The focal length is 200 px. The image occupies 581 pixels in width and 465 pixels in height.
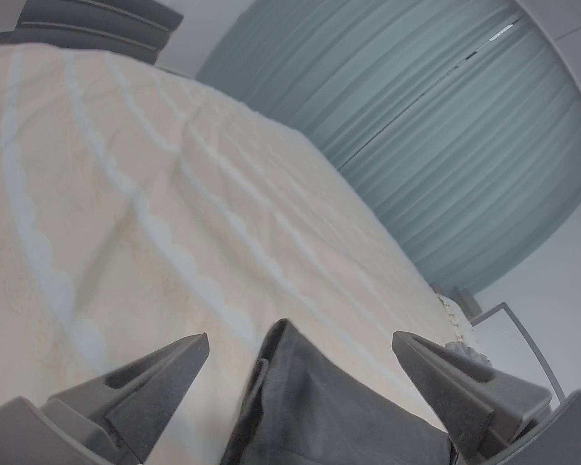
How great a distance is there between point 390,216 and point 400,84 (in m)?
0.96

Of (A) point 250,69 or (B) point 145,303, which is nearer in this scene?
(B) point 145,303

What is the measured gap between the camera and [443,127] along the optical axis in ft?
3.58

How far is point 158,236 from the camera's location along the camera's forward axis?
0.429 ft

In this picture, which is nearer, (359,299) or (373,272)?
(359,299)

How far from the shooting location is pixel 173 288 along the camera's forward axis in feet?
0.39

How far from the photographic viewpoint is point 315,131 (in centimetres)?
140.4

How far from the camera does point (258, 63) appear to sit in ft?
4.57

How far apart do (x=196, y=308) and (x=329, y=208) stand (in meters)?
0.41

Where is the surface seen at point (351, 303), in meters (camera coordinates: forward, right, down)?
(0.271, 0.087, 0.101)

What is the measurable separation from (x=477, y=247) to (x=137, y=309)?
2.02 meters

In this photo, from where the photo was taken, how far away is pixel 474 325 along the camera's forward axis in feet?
4.21

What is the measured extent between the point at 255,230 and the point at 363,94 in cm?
149.0

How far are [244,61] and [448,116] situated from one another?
1.68m

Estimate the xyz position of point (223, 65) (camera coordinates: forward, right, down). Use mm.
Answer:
(1488, -619, -1512)

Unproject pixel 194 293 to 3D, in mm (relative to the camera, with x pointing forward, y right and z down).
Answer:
(127, -65, 40)

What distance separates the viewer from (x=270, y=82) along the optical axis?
4.648ft

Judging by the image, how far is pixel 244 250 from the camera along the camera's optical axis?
0.19 m

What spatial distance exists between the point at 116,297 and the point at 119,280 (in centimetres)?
1.1

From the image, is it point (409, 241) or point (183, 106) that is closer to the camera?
point (183, 106)

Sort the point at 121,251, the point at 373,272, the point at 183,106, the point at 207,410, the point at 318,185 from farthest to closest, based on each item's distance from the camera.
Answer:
1. the point at 318,185
2. the point at 373,272
3. the point at 183,106
4. the point at 121,251
5. the point at 207,410

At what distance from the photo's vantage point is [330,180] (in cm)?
77.2

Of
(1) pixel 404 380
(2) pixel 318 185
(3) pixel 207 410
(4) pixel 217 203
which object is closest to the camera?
(3) pixel 207 410
